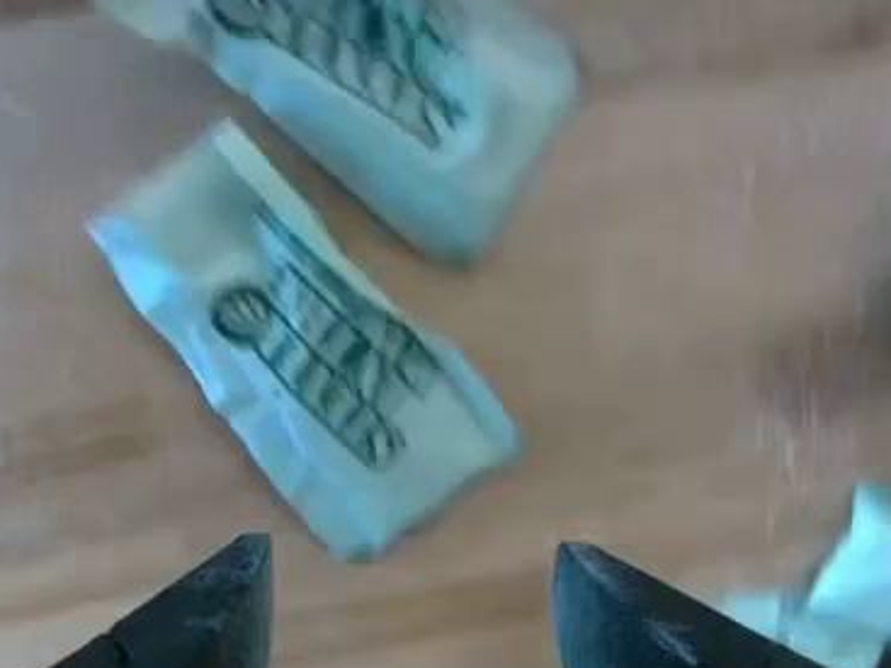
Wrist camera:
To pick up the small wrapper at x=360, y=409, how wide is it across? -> 1.1 in
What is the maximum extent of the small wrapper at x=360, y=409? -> 2.4 in
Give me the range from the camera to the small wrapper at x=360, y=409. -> 4.4 in
